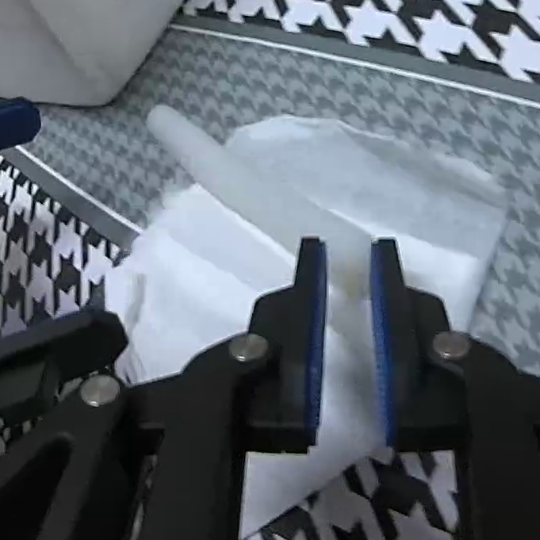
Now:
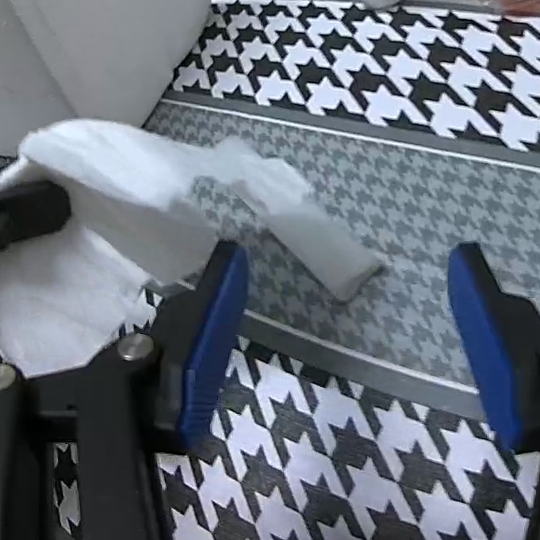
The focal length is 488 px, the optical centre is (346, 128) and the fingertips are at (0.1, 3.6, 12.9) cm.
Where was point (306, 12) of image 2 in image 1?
out of view
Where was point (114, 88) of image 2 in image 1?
[111, 15]
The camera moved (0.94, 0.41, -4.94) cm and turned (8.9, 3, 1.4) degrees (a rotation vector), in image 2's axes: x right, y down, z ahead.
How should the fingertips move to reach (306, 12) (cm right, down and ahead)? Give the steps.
Match in image 1: out of view, so can't triangulate
Depth by eye ≈ 35.1 cm
Right of the camera ≈ -3.0 cm
Down from the camera ≈ -8.6 cm
Offset = (right, down, depth) - fingertips = (-3.0, -8.6, 35.1) - (0.1, 3.6, 12.9) = (-3.1, -12.2, 22.2) cm
Is that point where the fingertips would close? no
